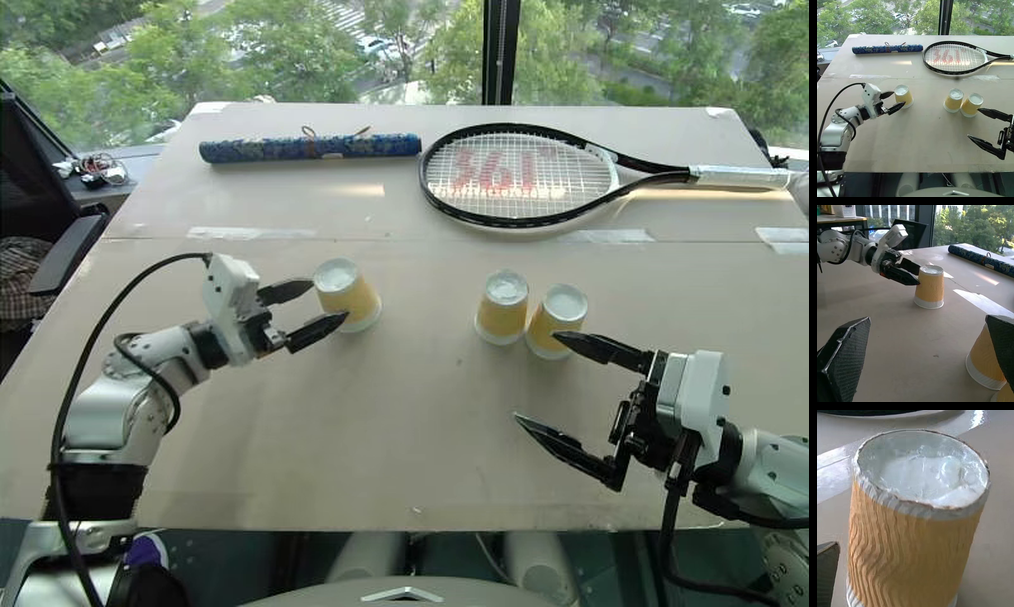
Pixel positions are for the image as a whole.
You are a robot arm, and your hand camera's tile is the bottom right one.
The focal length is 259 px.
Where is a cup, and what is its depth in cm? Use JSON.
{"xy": [912, 534], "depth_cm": 9.1}
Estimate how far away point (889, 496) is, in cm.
8.7
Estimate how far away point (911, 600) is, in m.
0.114
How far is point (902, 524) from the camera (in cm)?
9.0
